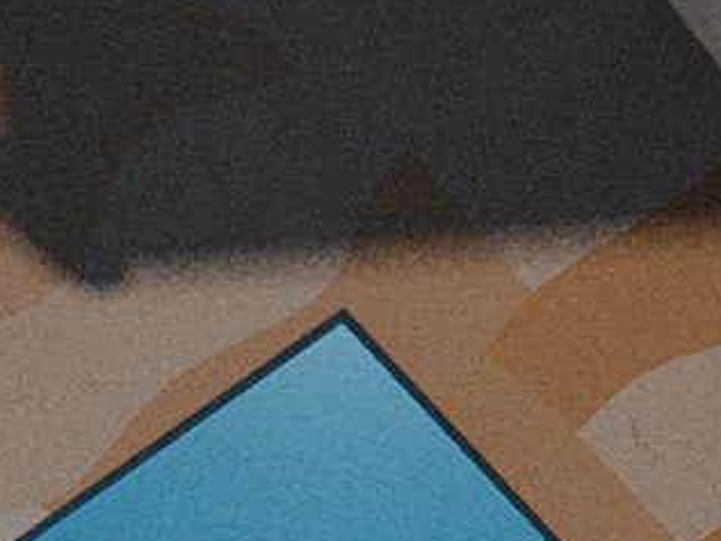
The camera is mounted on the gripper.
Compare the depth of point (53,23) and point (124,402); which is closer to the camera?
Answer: point (53,23)
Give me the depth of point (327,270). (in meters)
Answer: approximately 0.178 metres
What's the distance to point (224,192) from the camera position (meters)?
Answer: approximately 0.173 metres
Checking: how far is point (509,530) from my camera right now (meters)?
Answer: approximately 0.194 metres
